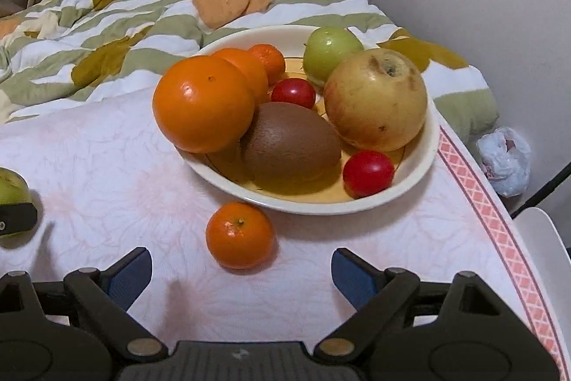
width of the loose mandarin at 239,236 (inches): 1.5
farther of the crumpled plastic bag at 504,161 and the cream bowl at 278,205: crumpled plastic bag
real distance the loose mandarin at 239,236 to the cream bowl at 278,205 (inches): 1.0
